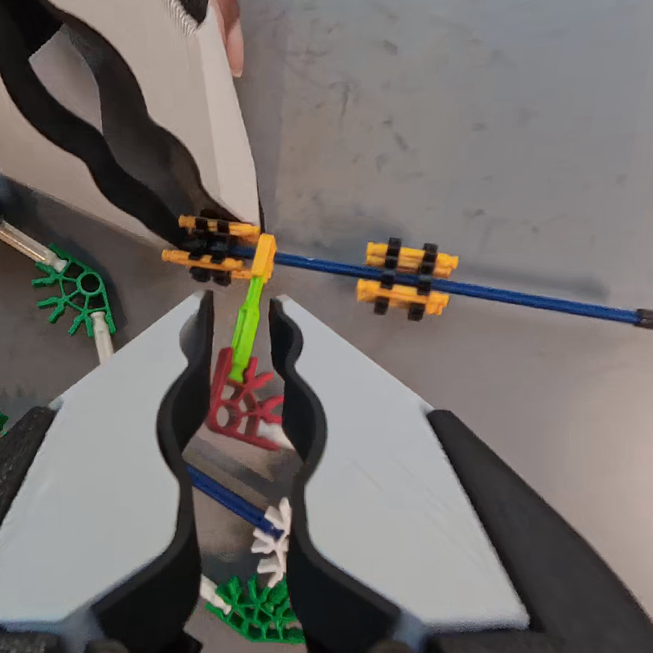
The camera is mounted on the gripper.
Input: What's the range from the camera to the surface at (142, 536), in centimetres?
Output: About 6.8 cm.
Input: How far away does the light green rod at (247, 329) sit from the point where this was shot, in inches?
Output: About 6.1 in.
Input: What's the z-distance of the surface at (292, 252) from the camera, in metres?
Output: About 0.185 m.
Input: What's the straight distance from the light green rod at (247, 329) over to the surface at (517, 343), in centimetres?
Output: About 8.7 cm.
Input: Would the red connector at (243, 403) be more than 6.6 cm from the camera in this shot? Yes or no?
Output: Yes.
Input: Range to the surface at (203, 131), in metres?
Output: About 0.140 m.
